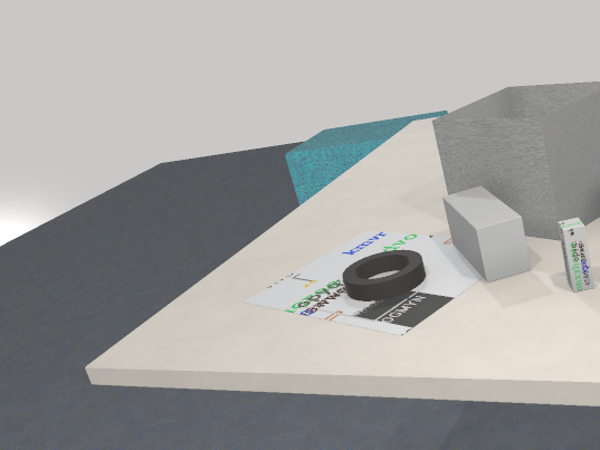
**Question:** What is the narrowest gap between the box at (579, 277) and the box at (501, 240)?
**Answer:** 0.067 m

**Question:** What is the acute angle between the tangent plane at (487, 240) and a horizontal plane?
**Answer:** 90°

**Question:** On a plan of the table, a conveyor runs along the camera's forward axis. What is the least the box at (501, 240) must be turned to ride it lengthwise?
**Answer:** 0°

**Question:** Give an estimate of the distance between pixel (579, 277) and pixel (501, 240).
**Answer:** 0.112 m

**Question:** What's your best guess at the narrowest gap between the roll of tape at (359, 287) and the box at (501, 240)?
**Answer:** 0.058 m

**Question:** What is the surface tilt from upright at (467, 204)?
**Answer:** 90°

